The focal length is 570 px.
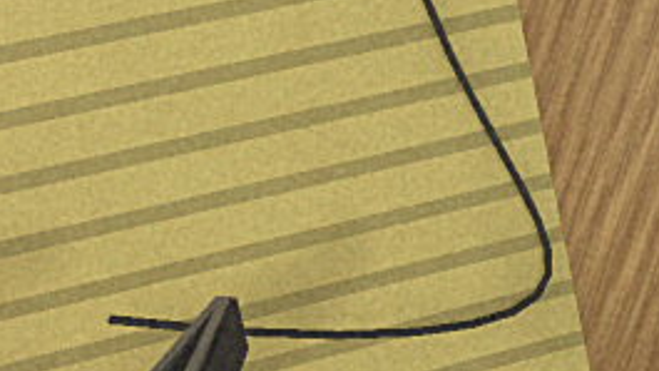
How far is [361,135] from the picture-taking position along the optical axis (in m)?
0.21

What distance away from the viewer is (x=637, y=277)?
0.21 meters

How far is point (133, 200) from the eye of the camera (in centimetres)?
22.1

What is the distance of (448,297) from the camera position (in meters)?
0.22

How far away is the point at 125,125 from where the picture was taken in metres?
0.22
